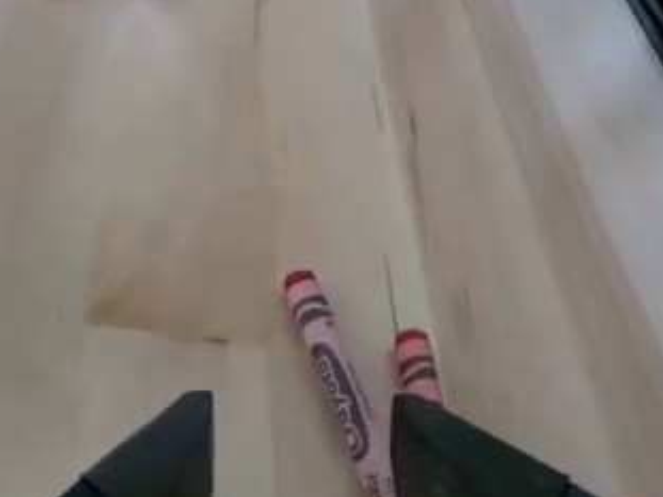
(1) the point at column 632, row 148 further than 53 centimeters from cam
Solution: no
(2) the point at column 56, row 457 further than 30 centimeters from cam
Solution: no
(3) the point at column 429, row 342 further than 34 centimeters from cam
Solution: no
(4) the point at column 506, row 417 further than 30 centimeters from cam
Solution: no
